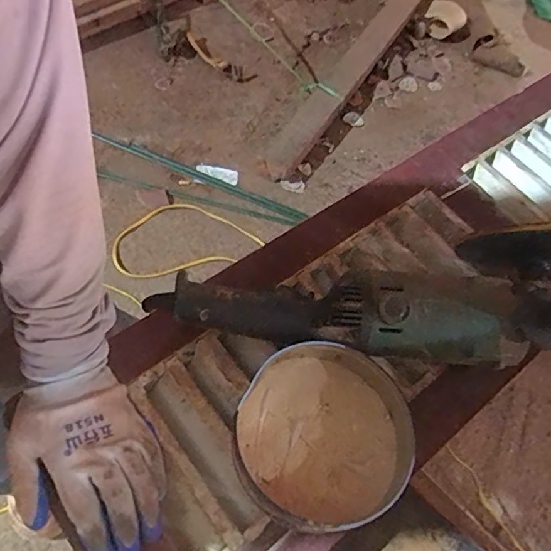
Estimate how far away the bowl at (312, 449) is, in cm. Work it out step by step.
Edges: (323, 341), (323, 534)
Real size ≈ 16.6 cm
Apparent size = 534 - 341 = 193 px
Focal length ≈ 490 px
Depth = focal length * real size / apparent size = 490 * 16.6 / 193 = 42.1 cm
